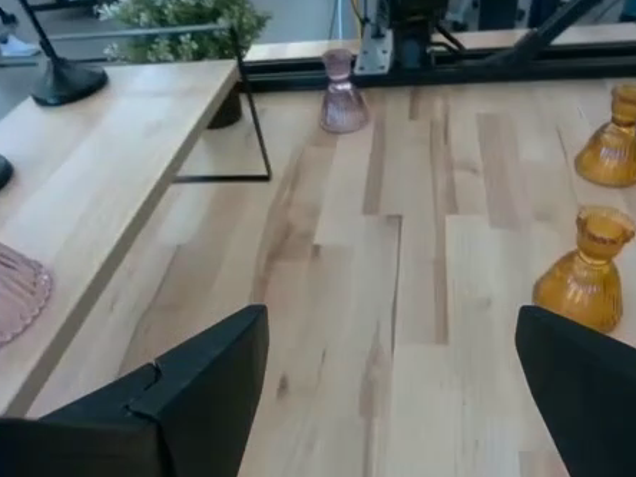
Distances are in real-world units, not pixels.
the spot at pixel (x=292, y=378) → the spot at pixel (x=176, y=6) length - 41.5 cm.
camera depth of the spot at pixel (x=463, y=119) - 58.4 cm.
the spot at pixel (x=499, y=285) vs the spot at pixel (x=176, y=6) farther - The spot at pixel (x=176, y=6).
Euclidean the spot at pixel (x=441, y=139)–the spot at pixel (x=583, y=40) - 31.5 cm.
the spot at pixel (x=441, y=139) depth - 56.1 cm.
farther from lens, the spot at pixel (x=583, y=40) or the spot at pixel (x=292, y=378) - The spot at pixel (x=583, y=40).
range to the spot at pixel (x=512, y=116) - 57.2 cm.
